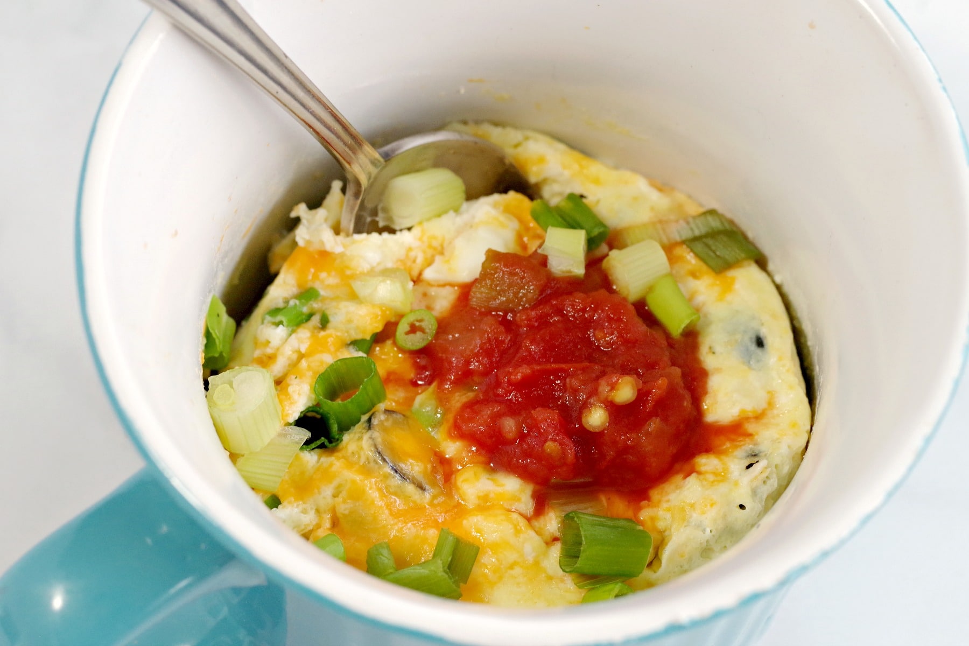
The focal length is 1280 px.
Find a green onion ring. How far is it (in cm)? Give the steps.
Position in the image: (343, 409)
Edges: (304, 449), (372, 359)
Size in pixels = √((372 - 304)² + (449 - 359)²) = 113 px
True size ≈ 1.4 cm
Depth = focal length × true size / size in pixels = 1280 × 1.4 / 113 = 15.9 cm
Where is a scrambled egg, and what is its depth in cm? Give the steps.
Position in the image: (483, 495)
Edges: (231, 363), (808, 414)
Size in pixels = √((808 - 231)² + (414 - 363)²) = 579 px
True size ≈ 7.2 cm
Depth = focal length × true size / size in pixels = 1280 × 7.2 / 579 = 15.9 cm
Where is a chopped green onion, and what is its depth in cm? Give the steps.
Position in the image: (673, 230)
Edges: (613, 238), (731, 222)
Size in pixels = √((731 - 613)² + (238 - 222)²) = 119 px
True size ≈ 1.6 cm
Depth = focal length × true size / size in pixels = 1280 × 1.6 / 119 = 17.2 cm
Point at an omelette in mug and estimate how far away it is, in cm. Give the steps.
Position in the image: (518, 385)
Edges: (208, 380), (804, 385)
Size in pixels = √((804 - 208)² + (385 - 380)²) = 596 px
True size ≈ 7.4 cm
Depth = focal length × true size / size in pixels = 1280 × 7.4 / 596 = 15.9 cm
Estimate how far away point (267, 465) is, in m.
0.152
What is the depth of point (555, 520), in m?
0.154
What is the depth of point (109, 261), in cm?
13.1
